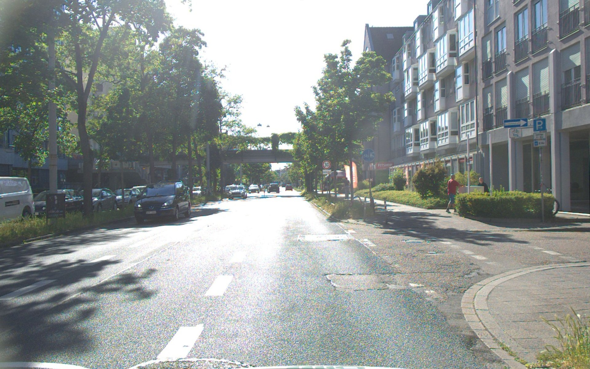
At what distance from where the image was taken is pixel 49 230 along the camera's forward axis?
17244 mm

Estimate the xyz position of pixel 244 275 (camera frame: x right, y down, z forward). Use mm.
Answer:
(-897, 1458, 8028)

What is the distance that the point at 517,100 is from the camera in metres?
24.9

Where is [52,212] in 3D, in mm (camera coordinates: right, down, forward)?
(-9476, 1122, 19026)

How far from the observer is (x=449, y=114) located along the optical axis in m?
37.4

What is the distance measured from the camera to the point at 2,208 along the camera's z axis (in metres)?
18.5

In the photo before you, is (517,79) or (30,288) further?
(517,79)

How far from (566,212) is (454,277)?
1399 centimetres

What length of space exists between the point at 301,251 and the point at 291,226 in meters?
6.98

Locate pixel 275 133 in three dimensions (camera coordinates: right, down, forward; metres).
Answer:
(-3.55, -6.60, 71.69)

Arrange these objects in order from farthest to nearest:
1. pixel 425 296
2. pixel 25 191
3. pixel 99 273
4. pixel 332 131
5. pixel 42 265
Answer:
1. pixel 332 131
2. pixel 25 191
3. pixel 42 265
4. pixel 99 273
5. pixel 425 296

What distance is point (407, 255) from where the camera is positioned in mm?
10067

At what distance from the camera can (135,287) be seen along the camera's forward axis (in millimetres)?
7229

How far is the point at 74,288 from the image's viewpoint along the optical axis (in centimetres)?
721

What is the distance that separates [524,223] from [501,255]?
304 inches

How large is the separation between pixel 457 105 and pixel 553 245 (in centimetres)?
2754

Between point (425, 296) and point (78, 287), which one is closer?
point (425, 296)

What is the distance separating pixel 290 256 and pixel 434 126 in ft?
125

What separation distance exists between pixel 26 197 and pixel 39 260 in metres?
11.5

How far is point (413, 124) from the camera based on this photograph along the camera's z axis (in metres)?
48.2

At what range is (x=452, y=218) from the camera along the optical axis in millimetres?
19142

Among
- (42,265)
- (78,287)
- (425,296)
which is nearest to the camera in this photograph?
(425,296)

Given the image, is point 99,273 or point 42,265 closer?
point 99,273
